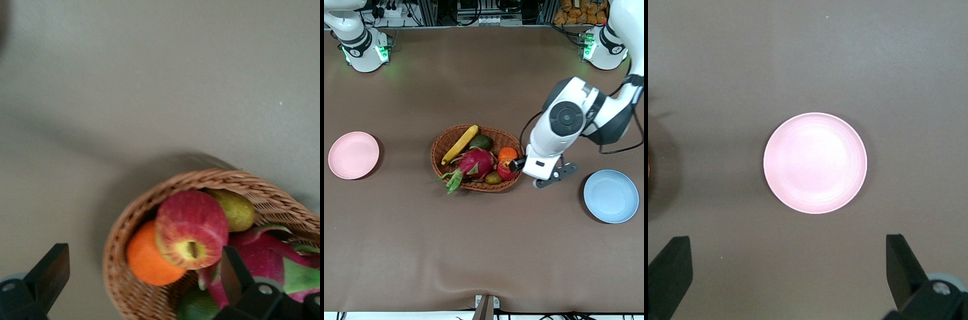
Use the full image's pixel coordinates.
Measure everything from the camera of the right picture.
I'd like to know the width of the pink plate at 814,162. 19.9 cm
I want to know how far the pink plate at 814,162 is from the camera. 64.3 cm
